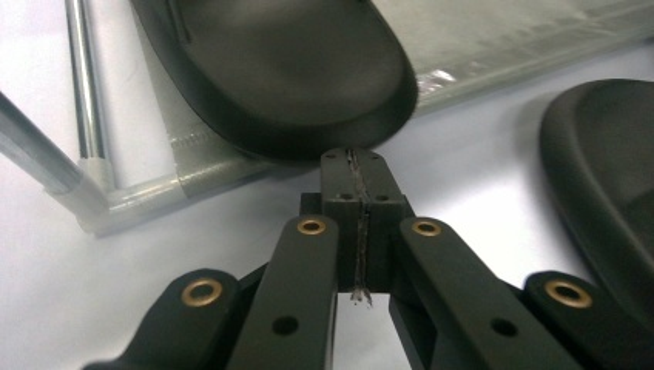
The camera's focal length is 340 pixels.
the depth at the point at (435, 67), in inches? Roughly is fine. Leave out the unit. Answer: 7
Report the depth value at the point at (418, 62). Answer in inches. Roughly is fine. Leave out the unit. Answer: 7
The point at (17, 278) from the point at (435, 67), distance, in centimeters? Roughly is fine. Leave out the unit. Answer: 20
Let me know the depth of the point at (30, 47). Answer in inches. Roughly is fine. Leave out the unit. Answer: 7
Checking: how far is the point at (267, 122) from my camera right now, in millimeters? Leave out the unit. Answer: 109
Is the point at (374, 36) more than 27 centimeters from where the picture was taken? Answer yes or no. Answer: No
